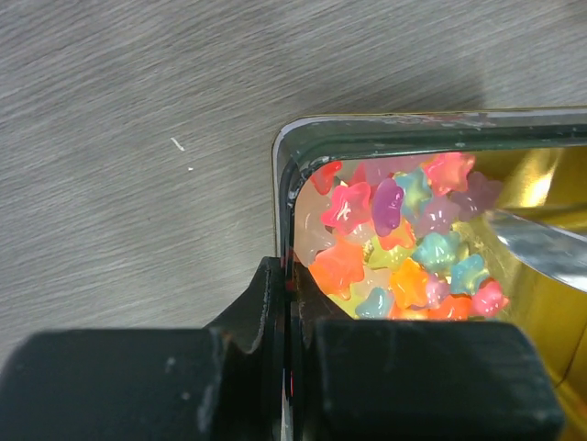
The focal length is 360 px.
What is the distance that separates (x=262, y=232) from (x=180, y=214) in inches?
2.35

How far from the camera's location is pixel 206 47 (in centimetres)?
21.4

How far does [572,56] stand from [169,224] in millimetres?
279

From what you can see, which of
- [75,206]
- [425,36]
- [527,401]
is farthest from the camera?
[75,206]

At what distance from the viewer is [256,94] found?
0.224 m

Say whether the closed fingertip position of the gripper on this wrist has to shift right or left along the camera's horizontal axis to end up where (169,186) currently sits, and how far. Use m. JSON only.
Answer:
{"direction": "left", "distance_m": 0.083}

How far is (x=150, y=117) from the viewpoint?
22.9cm

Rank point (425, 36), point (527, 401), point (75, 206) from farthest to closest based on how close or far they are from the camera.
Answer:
point (75, 206) > point (425, 36) > point (527, 401)

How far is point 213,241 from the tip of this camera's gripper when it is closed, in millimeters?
127

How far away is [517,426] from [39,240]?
1.024ft

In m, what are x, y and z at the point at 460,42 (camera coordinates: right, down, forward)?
(0.099, -0.106, 0.211)

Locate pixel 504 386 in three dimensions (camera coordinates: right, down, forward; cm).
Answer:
(1.8, 1.4, 3.1)

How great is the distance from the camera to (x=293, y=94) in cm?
22.4

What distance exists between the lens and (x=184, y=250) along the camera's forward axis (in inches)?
10.48

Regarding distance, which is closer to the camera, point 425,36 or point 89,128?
point 425,36

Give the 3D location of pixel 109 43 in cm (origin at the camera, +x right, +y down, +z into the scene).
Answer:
(-11.1, -10.7, 21.3)

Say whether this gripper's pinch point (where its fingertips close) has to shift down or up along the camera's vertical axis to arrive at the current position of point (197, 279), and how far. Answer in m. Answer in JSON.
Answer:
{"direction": "down", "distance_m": 0.026}

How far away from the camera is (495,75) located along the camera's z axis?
0.218 meters

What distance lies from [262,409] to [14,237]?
28.3 cm

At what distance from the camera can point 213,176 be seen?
24.4 cm

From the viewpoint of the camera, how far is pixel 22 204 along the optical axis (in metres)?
0.253

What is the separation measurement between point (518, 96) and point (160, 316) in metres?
0.300

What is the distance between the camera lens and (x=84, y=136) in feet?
0.768

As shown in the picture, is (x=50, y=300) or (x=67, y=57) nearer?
(x=67, y=57)

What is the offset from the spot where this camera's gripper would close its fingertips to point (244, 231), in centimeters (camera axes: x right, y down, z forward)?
(-3.3, -1.1, 11.0)

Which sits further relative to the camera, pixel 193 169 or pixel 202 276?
pixel 202 276

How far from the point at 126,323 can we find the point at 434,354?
0.308 metres
